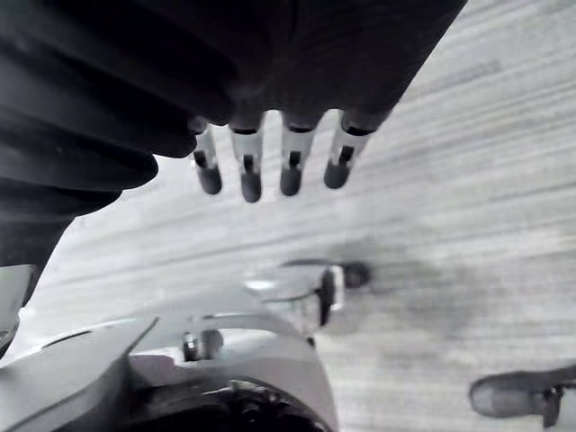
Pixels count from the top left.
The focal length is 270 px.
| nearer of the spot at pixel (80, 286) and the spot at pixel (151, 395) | spot at pixel (151, 395) |
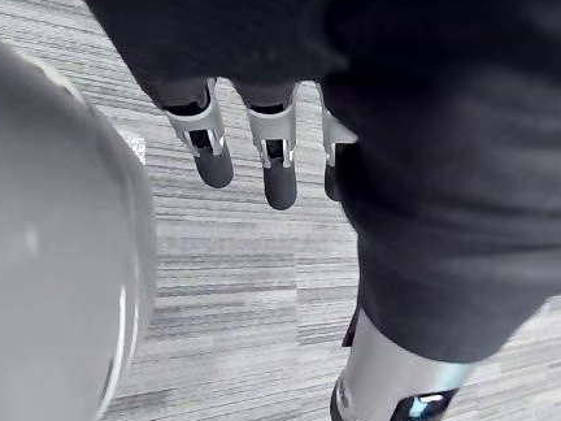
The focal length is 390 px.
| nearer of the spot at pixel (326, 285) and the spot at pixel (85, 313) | spot at pixel (85, 313) |
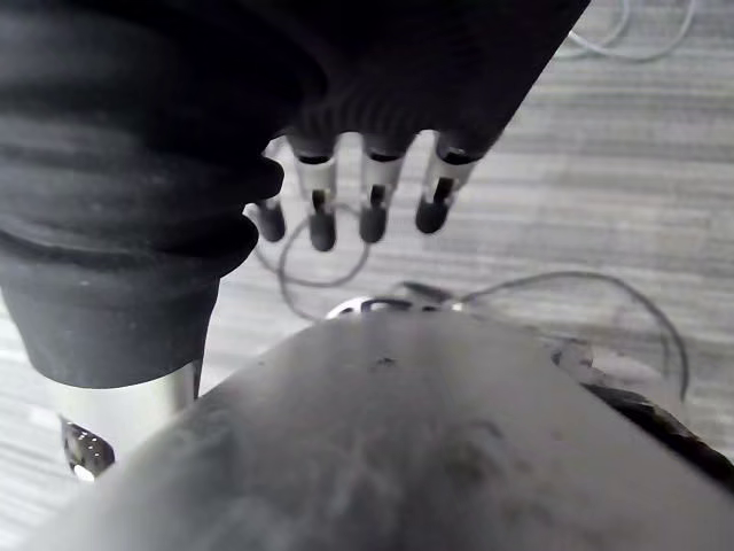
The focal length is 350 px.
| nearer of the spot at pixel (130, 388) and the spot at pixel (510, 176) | spot at pixel (130, 388) |
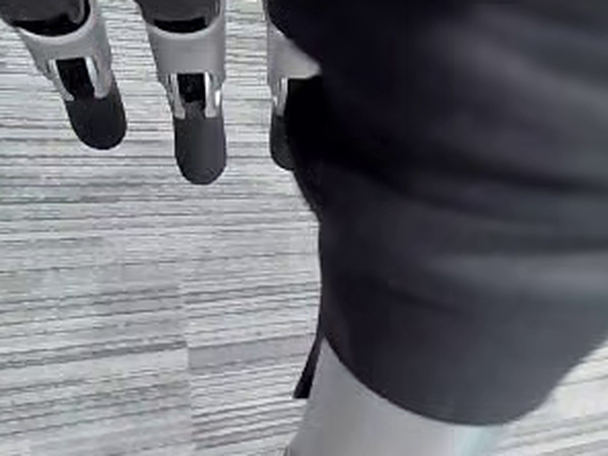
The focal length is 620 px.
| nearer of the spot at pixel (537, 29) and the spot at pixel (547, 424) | spot at pixel (537, 29) |
